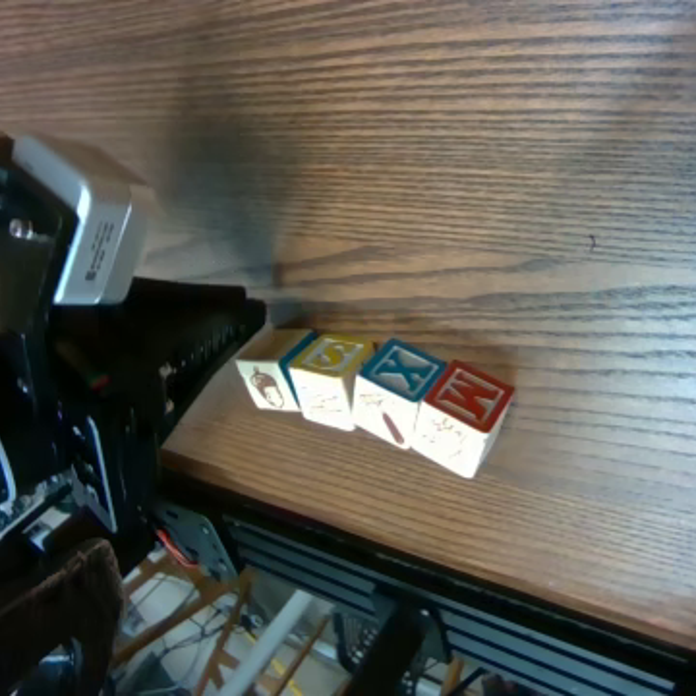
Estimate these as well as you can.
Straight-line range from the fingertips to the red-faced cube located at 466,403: 16 centimetres.
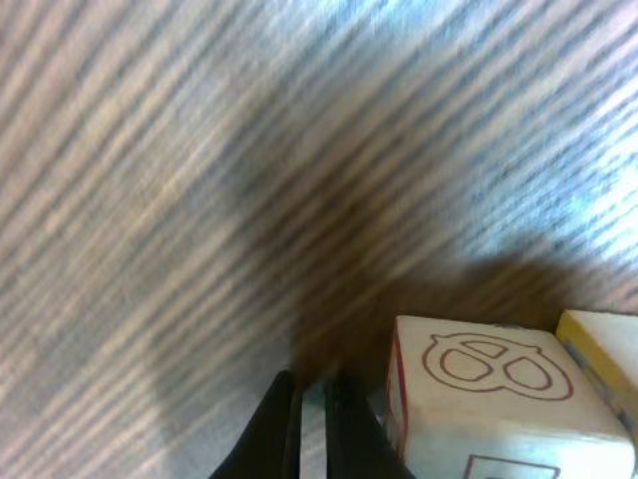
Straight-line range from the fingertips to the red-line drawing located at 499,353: 4 centimetres.
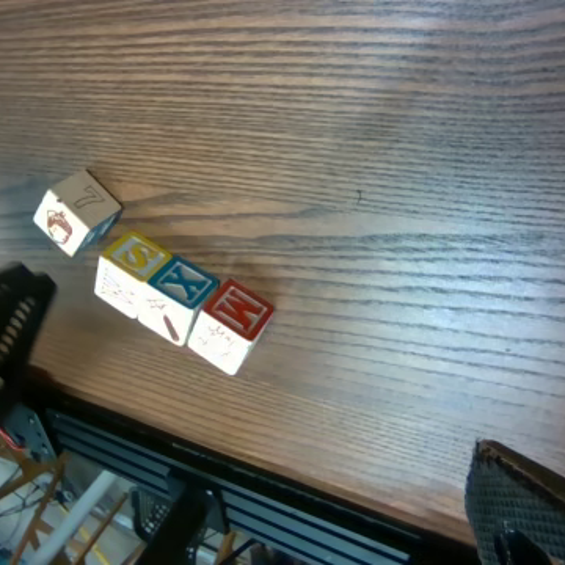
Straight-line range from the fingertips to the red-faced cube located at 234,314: 16 centimetres.
